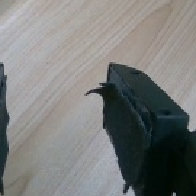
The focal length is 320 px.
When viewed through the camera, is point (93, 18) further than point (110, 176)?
Yes

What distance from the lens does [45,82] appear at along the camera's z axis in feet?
0.54

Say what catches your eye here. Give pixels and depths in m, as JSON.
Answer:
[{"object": "wooden table", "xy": [192, 15], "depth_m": 0.217}]

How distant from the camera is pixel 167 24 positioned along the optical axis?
0.21 m

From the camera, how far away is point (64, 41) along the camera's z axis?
0.18 meters

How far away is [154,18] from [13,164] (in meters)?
0.13

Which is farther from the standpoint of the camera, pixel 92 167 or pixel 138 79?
pixel 92 167

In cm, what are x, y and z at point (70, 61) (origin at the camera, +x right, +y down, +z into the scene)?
(-1.6, -2.0, 17.5)

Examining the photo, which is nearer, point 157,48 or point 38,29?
point 38,29

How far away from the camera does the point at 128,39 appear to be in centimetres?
19.3

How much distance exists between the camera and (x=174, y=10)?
8.41 inches

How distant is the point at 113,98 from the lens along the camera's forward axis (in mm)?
107

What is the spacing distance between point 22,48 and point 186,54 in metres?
0.10

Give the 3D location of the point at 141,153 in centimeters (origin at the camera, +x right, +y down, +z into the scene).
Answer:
(1.1, 1.4, 8.6)

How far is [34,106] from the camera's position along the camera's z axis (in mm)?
158

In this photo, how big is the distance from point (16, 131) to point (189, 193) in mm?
93

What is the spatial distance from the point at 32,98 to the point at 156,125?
0.301 feet

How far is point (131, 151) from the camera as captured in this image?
0.304 feet
